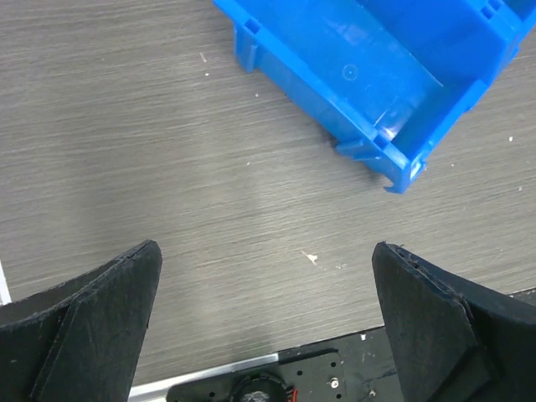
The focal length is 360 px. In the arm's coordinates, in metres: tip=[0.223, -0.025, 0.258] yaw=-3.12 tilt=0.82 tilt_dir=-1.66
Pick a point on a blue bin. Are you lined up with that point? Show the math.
Blue bin: pixel (386, 64)
Where the gripper would land if it went straight down: (247, 204)
Gap right in the image ≈ 0.154 m
Gap up in the image ≈ 0.156 m
Image right, in the arm's axes = (cos(yaw), sin(yaw)) = (cos(-3.12), sin(-3.12)) = (-1.000, -0.022)
Image up, in the arm's axes = (-sin(yaw), cos(yaw)) = (0.022, -1.000)
Move = gap right × image right + gap up × image up = 0.154 × (-1.000, -0.022) + 0.156 × (0.022, -1.000) = (-0.151, -0.159) m
New position = tip + move = (0.223, -0.025) + (-0.151, -0.159) = (0.072, -0.184) m
Length of the move = √((-0.151)² + (-0.159)²) = 0.219 m
Lined up (within 0.02 m)? 0.219 ≥ 0.02, so no
